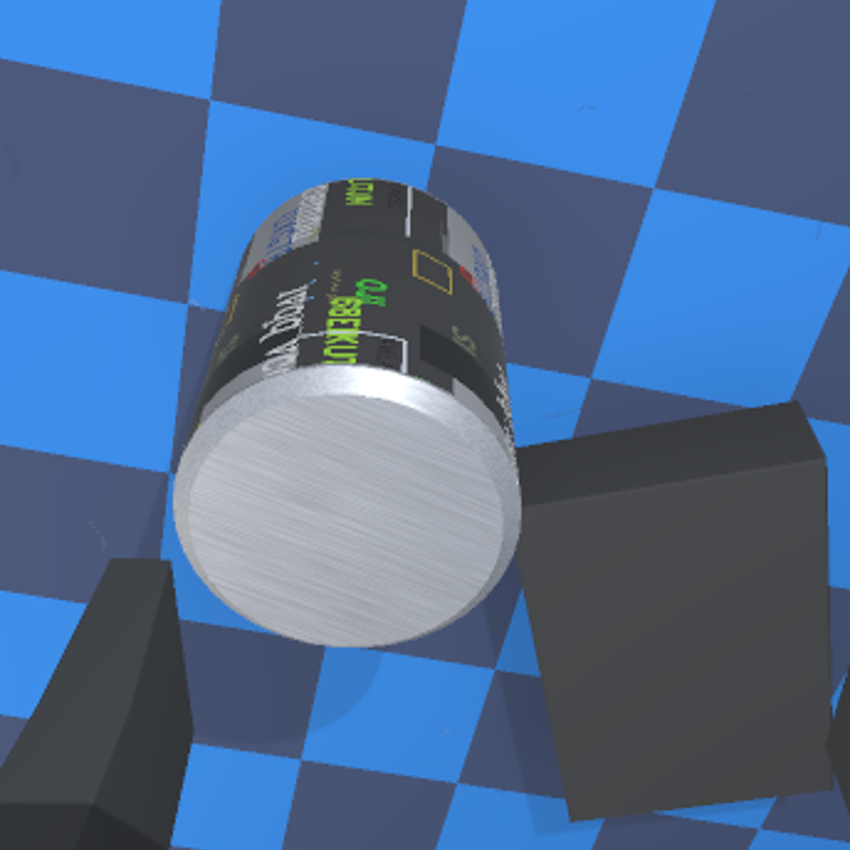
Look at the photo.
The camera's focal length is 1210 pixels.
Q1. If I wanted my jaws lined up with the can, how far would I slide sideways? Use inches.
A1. Left by 0.9 inches.

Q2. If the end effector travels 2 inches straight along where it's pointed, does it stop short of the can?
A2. Yes.

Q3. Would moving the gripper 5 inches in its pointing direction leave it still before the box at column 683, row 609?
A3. Yes.

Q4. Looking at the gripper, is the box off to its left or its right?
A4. Right.

